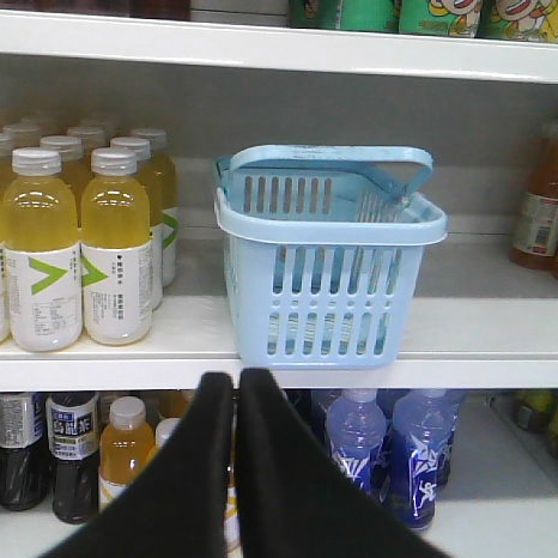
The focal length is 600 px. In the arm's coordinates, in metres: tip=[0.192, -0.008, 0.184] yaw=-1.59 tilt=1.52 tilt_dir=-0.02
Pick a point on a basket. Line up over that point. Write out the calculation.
Basket: pixel (320, 274)
Going straight down, the gripper lands at: (228, 508)
Gap right in the image: about 0.088 m
Gap up in the image: about 0.368 m
Image right, in the arm's axes = (cos(yaw), sin(yaw)) = (cos(-1.59), sin(-1.59)) = (-0.019, -1.000)
Image up, in the arm's axes = (-sin(yaw), cos(yaw)) = (1.000, -0.019)
Move = gap right * image right + gap up * image up = 0.088 * (-0.019, -1.000) + 0.368 * (1.000, -0.019) = (0.366, -0.095) m
Goal = tip + move = (0.192, -0.008) + (0.366, -0.095) = (0.558, -0.103) m
Distance to move = sqrt(0.366^2 + (-0.095)^2) = 0.378 m
Lined up already (within 0.02 m)? 0.378 >= 0.02, so no
